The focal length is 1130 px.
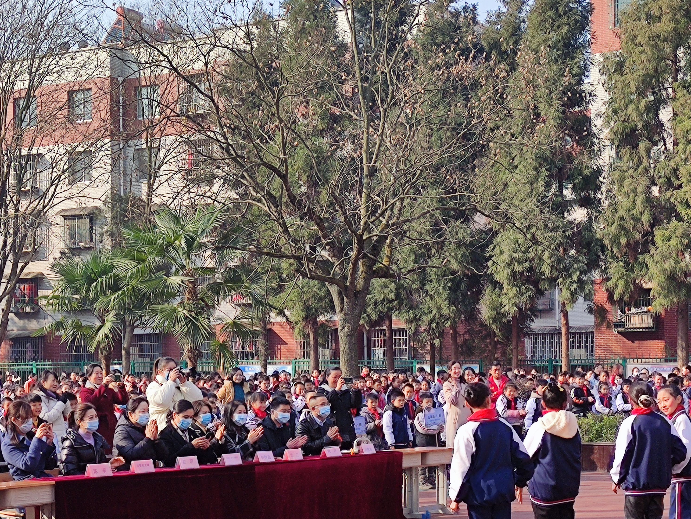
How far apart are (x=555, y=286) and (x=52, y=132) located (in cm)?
1656

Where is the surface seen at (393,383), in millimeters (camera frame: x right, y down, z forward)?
(900, 2338, 21244)

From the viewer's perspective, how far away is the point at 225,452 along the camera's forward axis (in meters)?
13.5

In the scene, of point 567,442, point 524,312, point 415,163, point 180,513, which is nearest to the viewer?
point 567,442

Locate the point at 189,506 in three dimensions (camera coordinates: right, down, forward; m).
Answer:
(-1.69, 2.66, 12.08)

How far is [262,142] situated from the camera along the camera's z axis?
908 inches

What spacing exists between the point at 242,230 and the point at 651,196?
1552 centimetres

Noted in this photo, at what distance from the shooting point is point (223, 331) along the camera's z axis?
25.3m

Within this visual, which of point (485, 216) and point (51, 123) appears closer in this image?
point (485, 216)

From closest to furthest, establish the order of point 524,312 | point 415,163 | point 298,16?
point 415,163
point 298,16
point 524,312

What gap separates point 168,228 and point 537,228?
14.8m

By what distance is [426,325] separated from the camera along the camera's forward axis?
3803 centimetres

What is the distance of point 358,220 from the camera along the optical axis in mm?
23473

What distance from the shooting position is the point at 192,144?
21364mm

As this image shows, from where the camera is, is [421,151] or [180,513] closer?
[180,513]

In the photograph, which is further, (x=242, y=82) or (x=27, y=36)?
(x=27, y=36)

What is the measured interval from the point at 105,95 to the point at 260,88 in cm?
1367

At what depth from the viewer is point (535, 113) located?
3540 cm

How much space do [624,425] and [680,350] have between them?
2756 cm

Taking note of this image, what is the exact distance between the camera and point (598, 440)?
21675 millimetres

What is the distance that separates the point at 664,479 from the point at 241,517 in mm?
5041

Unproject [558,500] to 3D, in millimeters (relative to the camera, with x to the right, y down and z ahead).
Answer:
(1744, 1975, 9238)

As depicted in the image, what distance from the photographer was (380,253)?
23901mm
